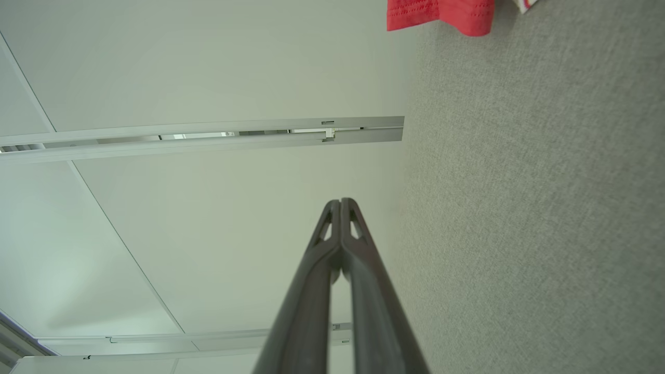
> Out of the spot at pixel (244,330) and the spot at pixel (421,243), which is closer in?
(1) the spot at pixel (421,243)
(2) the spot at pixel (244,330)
1
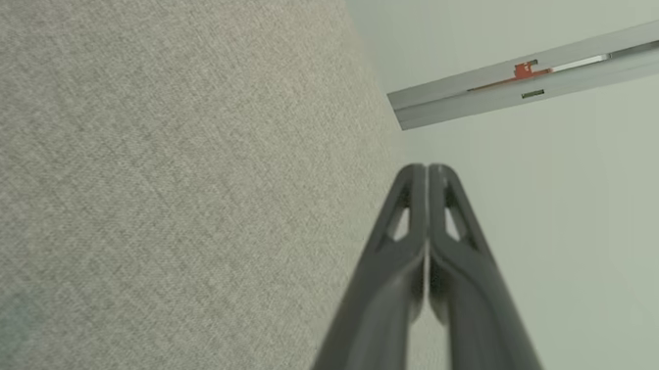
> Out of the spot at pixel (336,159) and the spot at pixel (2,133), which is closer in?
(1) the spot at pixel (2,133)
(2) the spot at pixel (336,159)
1
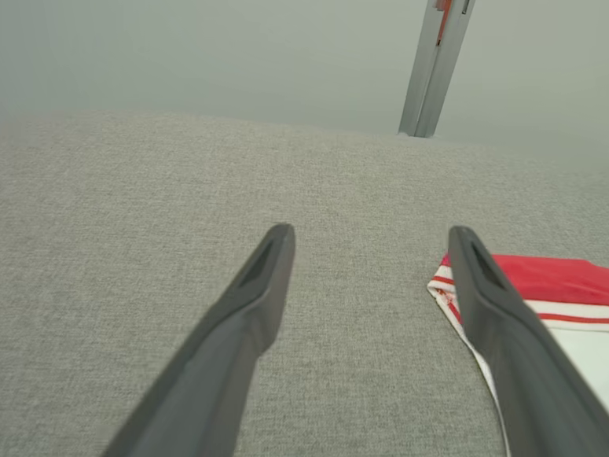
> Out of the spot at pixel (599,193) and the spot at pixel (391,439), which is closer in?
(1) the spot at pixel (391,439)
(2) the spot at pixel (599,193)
1
